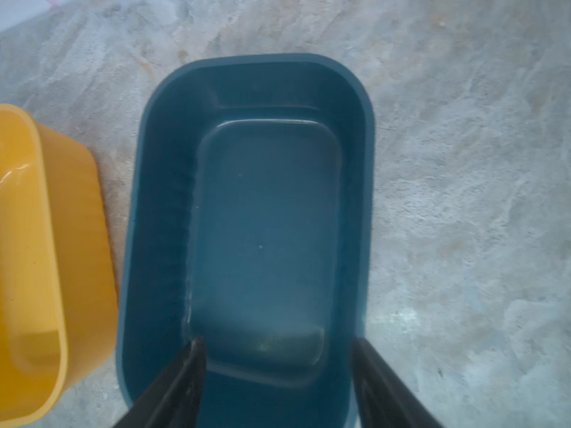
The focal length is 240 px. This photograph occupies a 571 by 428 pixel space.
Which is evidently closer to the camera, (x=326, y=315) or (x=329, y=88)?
(x=329, y=88)

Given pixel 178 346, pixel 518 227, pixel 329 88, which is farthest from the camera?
pixel 178 346

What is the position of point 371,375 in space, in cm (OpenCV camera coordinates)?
(2.6, 4.7, 7.5)

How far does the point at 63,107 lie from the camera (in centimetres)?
26.6

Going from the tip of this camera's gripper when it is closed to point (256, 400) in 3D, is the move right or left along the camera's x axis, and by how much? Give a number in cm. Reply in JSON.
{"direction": "left", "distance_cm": 2.0}

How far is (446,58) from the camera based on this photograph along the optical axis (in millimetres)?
204

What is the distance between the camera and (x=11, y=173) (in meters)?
0.266

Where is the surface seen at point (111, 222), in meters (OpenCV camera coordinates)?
(-0.183, 0.008, 0.246)

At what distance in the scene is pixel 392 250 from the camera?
0.202 metres

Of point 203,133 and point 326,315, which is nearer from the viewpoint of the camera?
point 326,315

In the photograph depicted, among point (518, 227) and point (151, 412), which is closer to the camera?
point (151, 412)

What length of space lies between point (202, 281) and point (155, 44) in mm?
238

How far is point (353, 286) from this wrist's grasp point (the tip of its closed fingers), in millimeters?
77

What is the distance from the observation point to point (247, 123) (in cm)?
22.1

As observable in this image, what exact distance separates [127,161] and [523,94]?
1.174 ft

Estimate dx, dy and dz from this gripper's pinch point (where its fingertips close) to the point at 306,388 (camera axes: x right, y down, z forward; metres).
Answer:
(0.021, 0.084, 0.104)

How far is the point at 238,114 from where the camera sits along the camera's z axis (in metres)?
0.217

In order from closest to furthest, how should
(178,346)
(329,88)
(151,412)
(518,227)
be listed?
(151,412) → (329,88) → (518,227) → (178,346)

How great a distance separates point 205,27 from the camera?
0.243 m

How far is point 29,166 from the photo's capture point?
0.863ft

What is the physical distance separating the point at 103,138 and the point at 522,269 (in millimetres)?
399

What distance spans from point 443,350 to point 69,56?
0.469 metres

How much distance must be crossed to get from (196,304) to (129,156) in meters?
0.160

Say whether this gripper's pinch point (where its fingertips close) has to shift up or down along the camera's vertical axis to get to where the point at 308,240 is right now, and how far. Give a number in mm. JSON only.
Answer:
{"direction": "up", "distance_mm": 29}

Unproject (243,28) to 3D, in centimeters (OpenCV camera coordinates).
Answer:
(-4.2, -17.2, 23.6)

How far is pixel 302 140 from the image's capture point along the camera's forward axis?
0.699 feet

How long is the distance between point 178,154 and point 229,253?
93mm
